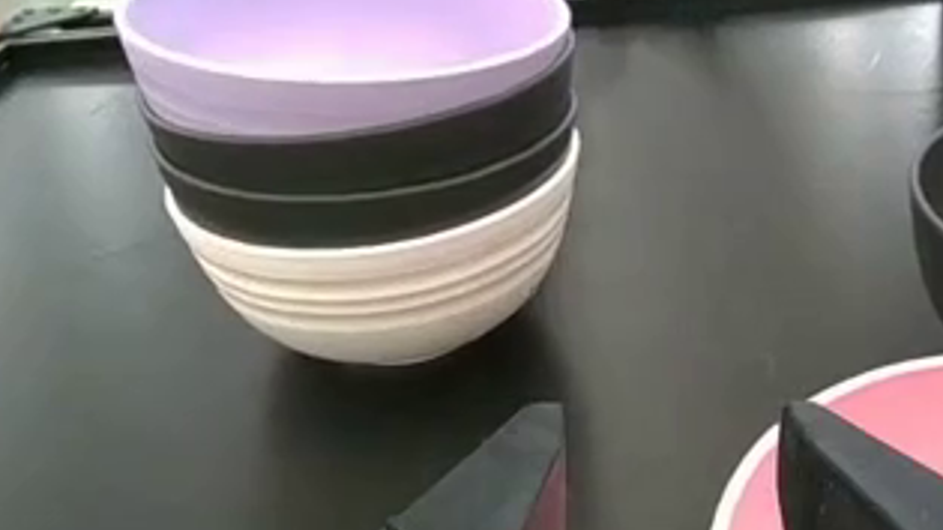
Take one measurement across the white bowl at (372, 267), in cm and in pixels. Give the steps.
Real span ≈ 11.4 cm
Opposite edges: (217, 287), (559, 244)
Span in the image = √((559 − 217)² + (287 − 244)²) = 345 px
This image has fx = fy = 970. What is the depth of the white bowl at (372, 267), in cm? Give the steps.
Depth = focal length × real span / span in the image = 970 × 11.4 / 345 = 32.1 cm
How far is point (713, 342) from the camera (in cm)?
37.5
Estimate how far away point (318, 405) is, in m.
0.356
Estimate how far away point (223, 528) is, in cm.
30.6
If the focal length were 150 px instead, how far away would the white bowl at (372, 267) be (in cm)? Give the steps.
Depth = focal length × real span / span in the image = 150 × 11.4 / 345 = 5.0 cm
